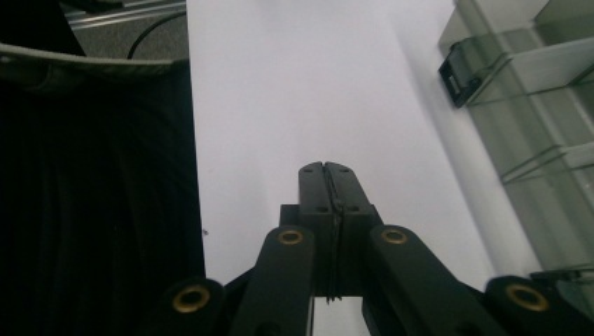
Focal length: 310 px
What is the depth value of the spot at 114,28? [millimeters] 1169mm
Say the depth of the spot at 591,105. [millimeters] 169mm
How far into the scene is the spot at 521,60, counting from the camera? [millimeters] 142mm
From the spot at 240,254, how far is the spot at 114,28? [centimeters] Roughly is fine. 135cm
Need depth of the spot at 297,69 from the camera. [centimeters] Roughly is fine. 19cm
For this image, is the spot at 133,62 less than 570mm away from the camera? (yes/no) yes
